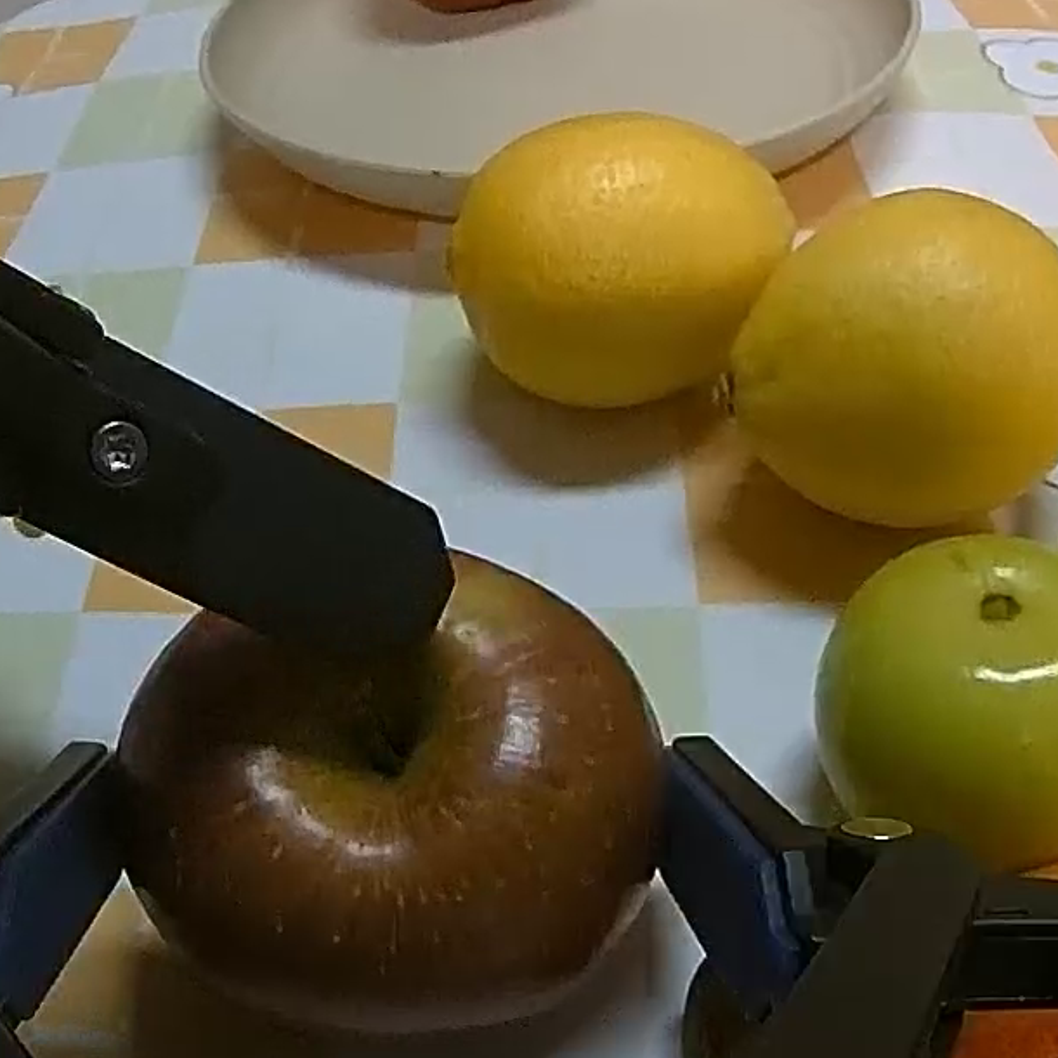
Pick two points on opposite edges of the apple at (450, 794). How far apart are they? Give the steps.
Actual size: about 5.5 cm
Opposite edges: (128, 869), (663, 746)
Apparent size = sqrt((663 - 128)^2 + (869 - 746)^2) = 549 px
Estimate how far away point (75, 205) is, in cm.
34.5
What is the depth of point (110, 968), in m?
0.179
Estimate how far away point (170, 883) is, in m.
0.120
